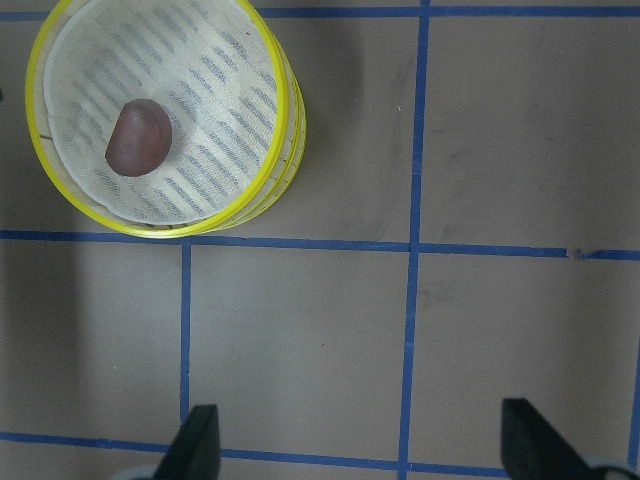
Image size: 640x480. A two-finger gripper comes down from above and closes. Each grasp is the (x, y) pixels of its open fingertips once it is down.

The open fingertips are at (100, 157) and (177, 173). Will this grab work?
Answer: Yes

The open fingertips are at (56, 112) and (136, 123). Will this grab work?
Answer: No

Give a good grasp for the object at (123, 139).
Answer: [[124, 183], [166, 97]]

